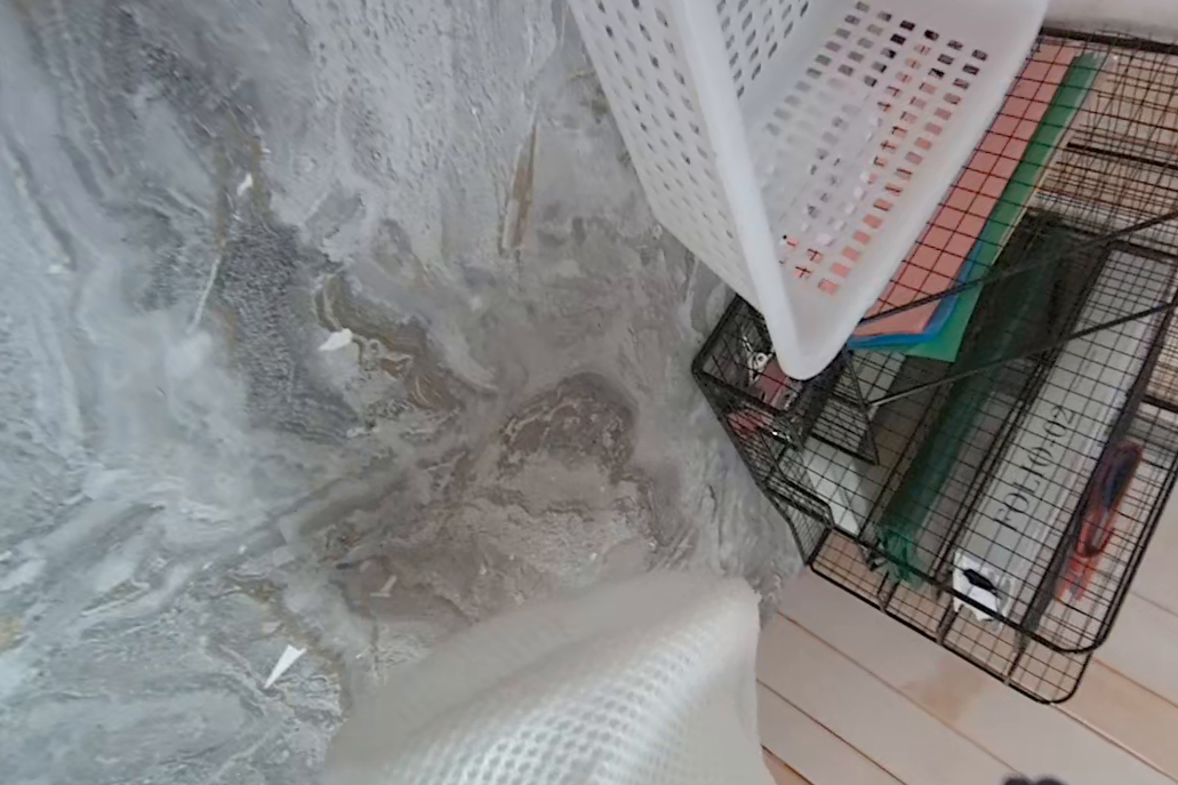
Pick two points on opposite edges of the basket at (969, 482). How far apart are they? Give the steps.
Physical span ≈ 50.8 cm
Opposite edges: (855, 593), (1122, 35)
Span in the image = √((1122 - 855)² + (593 - 35)²) = 619 px
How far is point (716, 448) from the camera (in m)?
0.54
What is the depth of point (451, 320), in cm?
31.2
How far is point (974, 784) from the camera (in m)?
0.71
